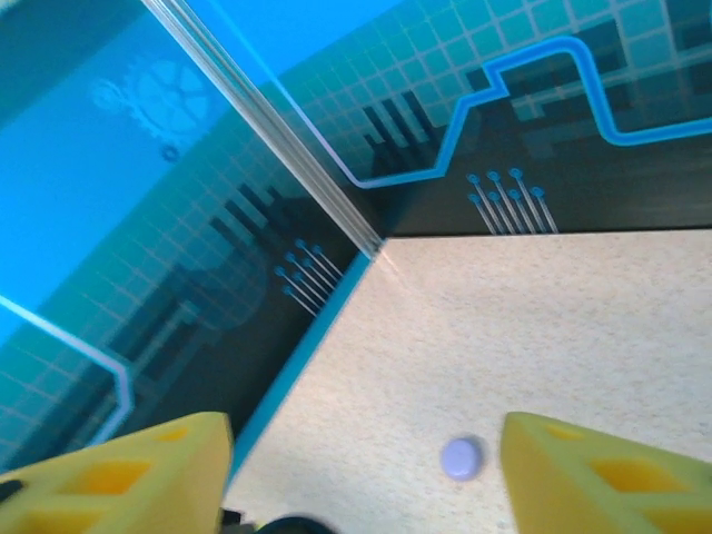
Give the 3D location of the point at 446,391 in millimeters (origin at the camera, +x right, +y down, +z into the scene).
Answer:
(125, 168, 611)

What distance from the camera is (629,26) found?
0.418m

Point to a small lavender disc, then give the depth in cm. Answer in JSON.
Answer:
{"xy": [462, 456], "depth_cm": 51.2}

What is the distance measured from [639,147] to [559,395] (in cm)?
30.7

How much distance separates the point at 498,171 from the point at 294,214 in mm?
425

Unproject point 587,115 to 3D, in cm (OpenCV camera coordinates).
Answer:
(27.2, -18.4, 50.9)

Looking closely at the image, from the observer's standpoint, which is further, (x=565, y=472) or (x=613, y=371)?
(x=613, y=371)

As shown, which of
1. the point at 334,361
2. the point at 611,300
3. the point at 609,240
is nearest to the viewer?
the point at 611,300

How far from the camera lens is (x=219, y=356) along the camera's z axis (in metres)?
0.809

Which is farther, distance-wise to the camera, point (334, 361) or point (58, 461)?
point (334, 361)

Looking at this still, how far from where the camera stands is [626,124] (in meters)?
0.493

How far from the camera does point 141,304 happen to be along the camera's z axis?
0.720 meters

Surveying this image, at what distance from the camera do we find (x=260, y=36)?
0.695 m

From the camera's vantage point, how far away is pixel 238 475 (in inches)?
29.58

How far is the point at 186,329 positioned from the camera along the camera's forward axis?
2.520ft

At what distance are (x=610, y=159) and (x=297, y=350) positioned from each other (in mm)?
651

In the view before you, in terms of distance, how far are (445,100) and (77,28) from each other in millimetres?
558

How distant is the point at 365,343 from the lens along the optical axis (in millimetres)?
782
